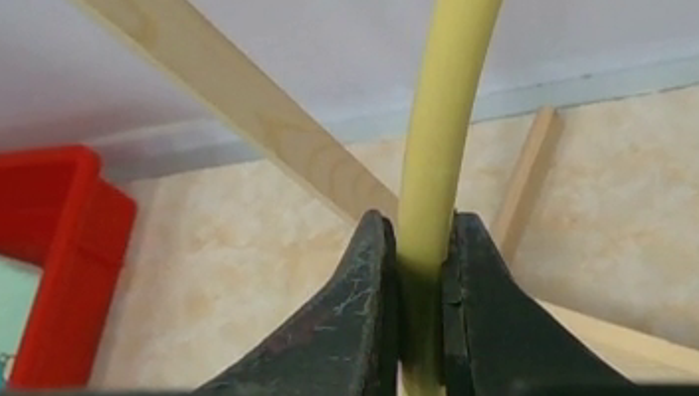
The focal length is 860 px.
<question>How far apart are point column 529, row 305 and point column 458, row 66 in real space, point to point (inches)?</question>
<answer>1 in.</answer>
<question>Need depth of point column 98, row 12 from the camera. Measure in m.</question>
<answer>0.28 m.</answer>
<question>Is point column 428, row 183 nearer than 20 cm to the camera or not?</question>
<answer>Yes.</answer>
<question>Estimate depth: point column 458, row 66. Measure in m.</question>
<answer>0.10 m.</answer>
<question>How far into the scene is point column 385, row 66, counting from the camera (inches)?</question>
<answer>25 in.</answer>
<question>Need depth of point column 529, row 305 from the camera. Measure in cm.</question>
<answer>10 cm.</answer>
